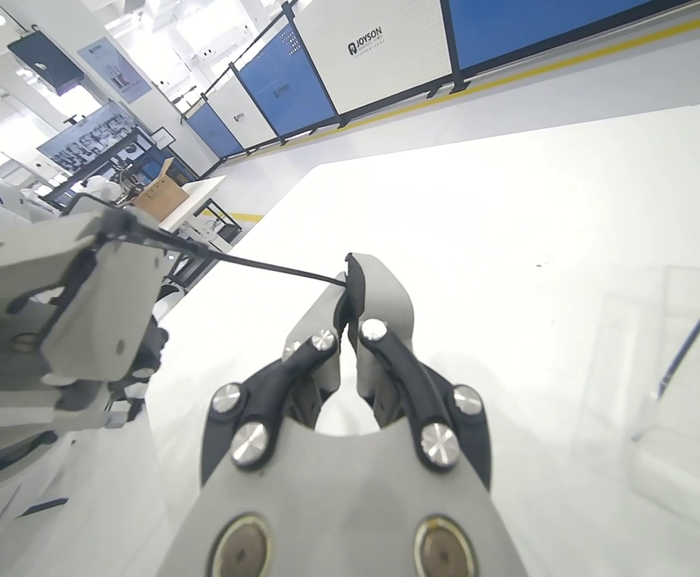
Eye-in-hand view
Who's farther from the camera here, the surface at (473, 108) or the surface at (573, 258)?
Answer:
The surface at (473, 108) is farther.
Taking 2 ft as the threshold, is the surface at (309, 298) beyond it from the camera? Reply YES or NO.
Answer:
NO
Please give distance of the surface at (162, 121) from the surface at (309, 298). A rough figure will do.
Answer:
15 ft
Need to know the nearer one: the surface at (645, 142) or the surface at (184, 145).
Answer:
The surface at (645, 142) is closer.
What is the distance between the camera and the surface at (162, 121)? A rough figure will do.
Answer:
Maybe 11 ft.
